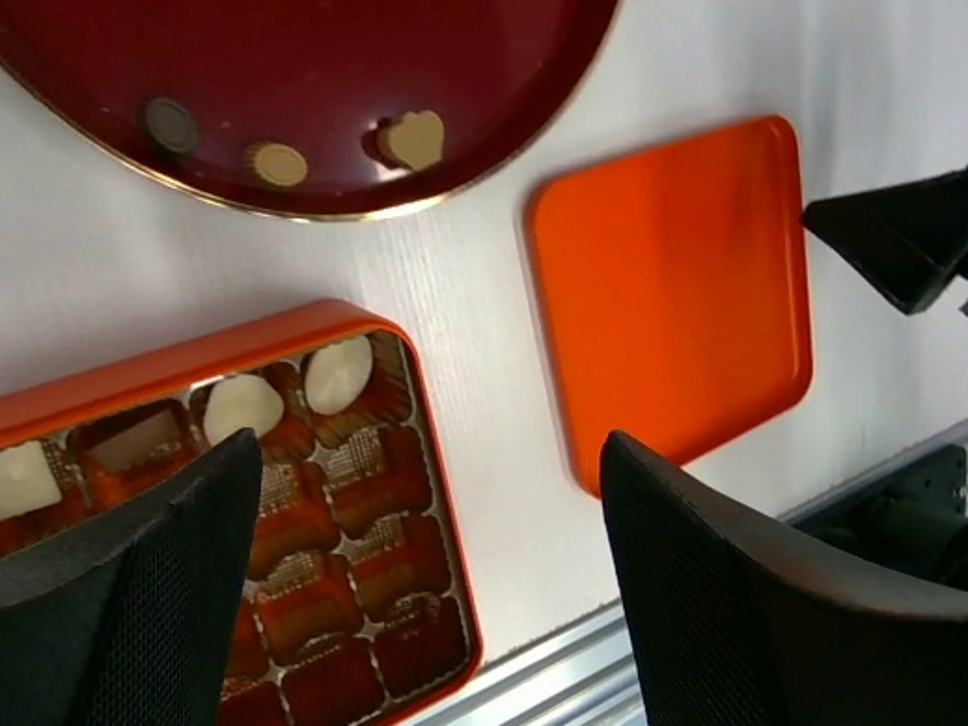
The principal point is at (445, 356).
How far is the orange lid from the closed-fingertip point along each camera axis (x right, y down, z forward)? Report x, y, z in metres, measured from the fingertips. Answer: 0.130, -0.079, 0.264
